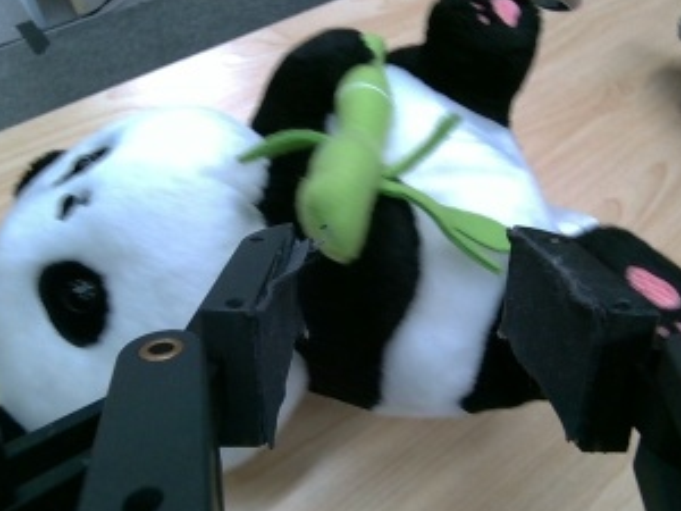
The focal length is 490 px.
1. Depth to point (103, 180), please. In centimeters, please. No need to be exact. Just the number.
15
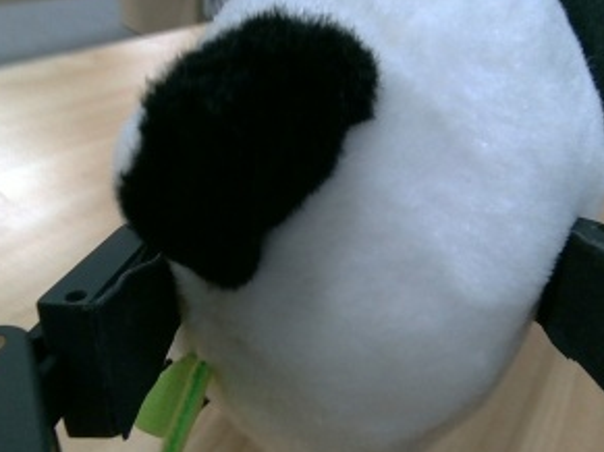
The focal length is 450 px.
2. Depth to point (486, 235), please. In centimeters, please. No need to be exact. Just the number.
8
